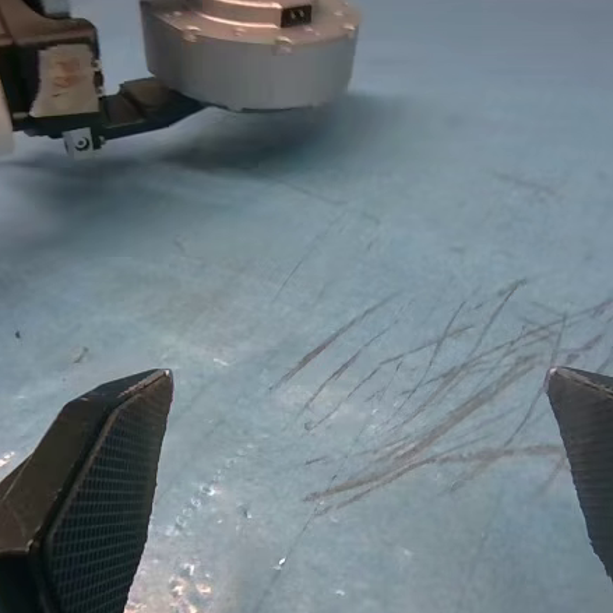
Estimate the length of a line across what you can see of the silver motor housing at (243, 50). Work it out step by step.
Physical size ≈ 9.2 cm
Opposite edges: (145, 50), (353, 50)
Apparent size = 353 − 145 = 208 px
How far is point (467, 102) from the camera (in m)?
0.30
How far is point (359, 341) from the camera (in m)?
0.18
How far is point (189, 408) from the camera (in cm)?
16.9
